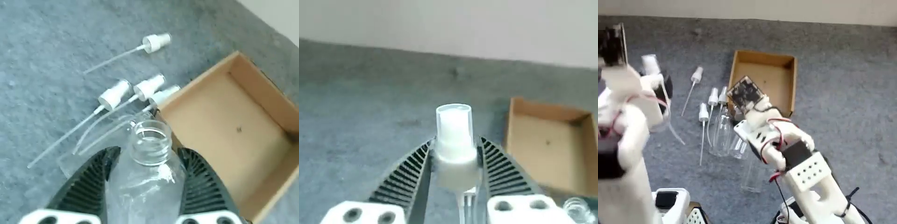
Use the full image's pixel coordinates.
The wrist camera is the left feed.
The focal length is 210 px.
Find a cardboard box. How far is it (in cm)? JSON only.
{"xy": [233, 126], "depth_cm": 28.7}
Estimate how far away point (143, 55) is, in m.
0.306
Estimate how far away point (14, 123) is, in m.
0.239
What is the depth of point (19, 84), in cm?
25.7
